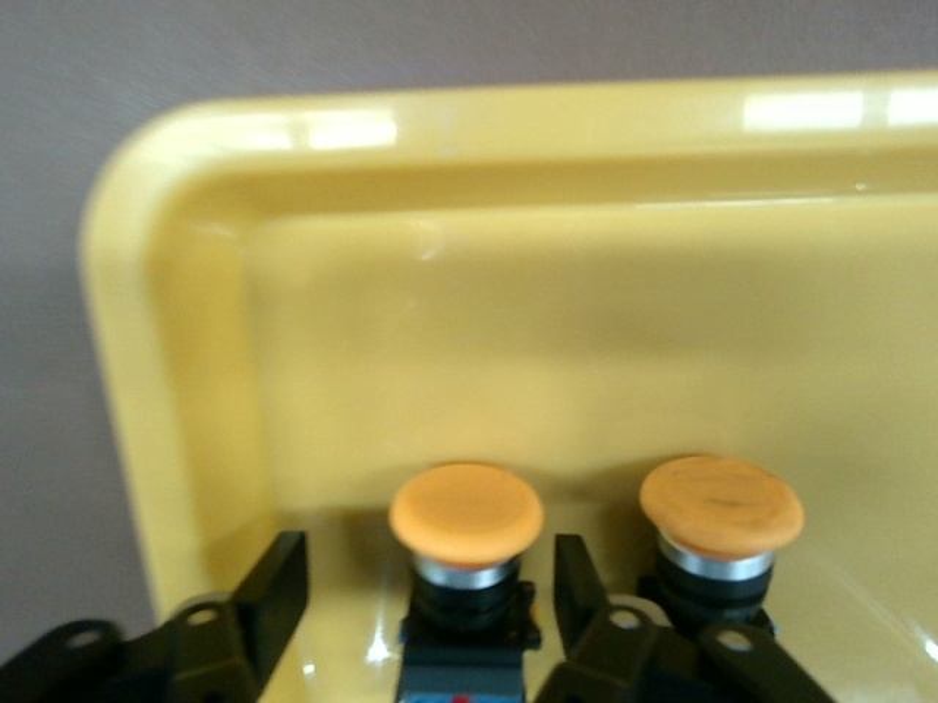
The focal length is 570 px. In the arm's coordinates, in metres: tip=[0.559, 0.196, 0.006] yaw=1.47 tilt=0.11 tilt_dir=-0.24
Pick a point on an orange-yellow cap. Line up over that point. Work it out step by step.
Orange-yellow cap: at (466, 516)
Spot straight below the gripper: (435, 560)
Gap right in the picture ≈ 0.010 m
Gap up in the picture ≈ 0.022 m
Picture right, in the arm's axes = (cos(yaw), sin(yaw)) = (cos(1.47), sin(1.47)) = (0.101, 0.995)
Picture up, in the arm's axes = (-sin(yaw), cos(yaw)) = (-0.995, 0.101)
Move = gap right · picture right + gap up · picture up = 0.010 · (0.101, 0.995) + 0.022 · (-0.995, 0.101) = (-0.021, 0.012) m
New position = tip + move = (0.559, 0.196) + (-0.021, 0.012) = (0.538, 0.208) m
Length of the move = √((-0.021)² + 0.012²) = 0.024 m
Lined up before the move (within 0.02 m)? 0.024 ≥ 0.02, so no
